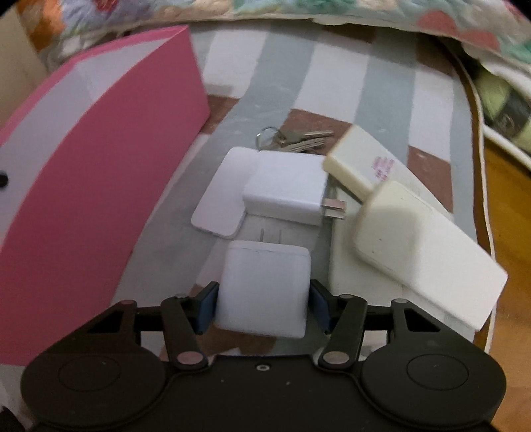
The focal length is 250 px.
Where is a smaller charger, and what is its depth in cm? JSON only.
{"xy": [286, 188], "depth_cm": 16.7}
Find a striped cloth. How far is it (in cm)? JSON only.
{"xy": [301, 75], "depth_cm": 25.4}
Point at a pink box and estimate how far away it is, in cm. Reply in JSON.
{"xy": [91, 152], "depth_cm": 12.6}
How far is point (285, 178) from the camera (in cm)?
17.0
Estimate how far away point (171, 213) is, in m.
0.199
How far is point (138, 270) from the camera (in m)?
0.179
